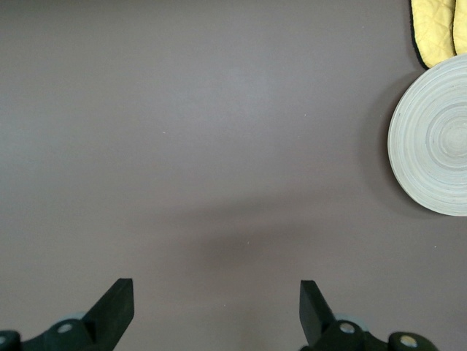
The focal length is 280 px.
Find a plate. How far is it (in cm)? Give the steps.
Location: (427, 138)
Edge pixels: (427, 71), (427, 208)
Apparent size = 208 - 71 = 137 px
Physical size ≈ 25.3 cm
Depth = focal length × physical size / apparent size = 280 × 25.3 / 137 = 51.7 cm
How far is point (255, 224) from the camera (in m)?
0.57
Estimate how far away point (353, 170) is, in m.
0.56
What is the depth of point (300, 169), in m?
0.56
